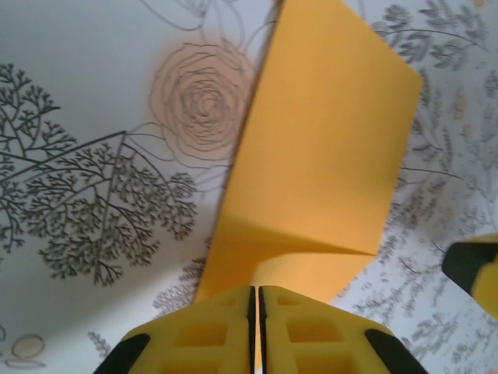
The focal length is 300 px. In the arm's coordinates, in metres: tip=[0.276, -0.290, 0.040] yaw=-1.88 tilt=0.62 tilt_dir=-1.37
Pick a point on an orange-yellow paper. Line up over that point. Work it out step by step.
Orange-yellow paper: pixel (303, 214)
Going straight down, the gripper lands at: (222, 269)
Gap right in the image ≈ 0.039 m
Gap up in the image ≈ 0.017 m
Image right, in the arm's axes = (cos(yaw), sin(yaw)) = (cos(-1.88), sin(-1.88)) = (-0.304, -0.953)
Image up, in the arm's axes = (-sin(yaw), cos(yaw)) = (0.953, -0.304)
Move = gap right · image right + gap up · image up = 0.039 · (-0.304, -0.953) + 0.017 · (0.953, -0.304) = (0.004, -0.042) m
Target = tip + move = (0.276, -0.290) + (0.004, -0.042) = (0.280, -0.332) m
Length of the move = √(0.004² + (-0.042)²) = 0.042 m
Lined up to begin with (within 0.02 m)? 0.042 ≥ 0.02, so no
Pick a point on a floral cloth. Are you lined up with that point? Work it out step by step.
Floral cloth: pixel (125, 95)
Going straight down, the gripper lands at: (222, 269)
Gap right in the image ≈ -0.030 m
Gap up in the image ≈ 0.063 m
Image right, in the arm's axes = (cos(yaw), sin(yaw)) = (cos(-1.88), sin(-1.88)) = (-0.304, -0.953)
Image up, in the arm's axes = (-sin(yaw), cos(yaw)) = (0.953, -0.304)
Move = gap right · image right + gap up · image up = -0.030 · (-0.304, -0.953) + 0.063 · (0.953, -0.304) = (0.069, 0.009) m
Target = tip + move = (0.276, -0.290) + (0.069, 0.009) = (0.345, -0.281) m
Length of the move = √(0.069² + 0.009²) = 0.070 m
Lined up (within 0.02 m)? 0.070 ≥ 0.02, so no
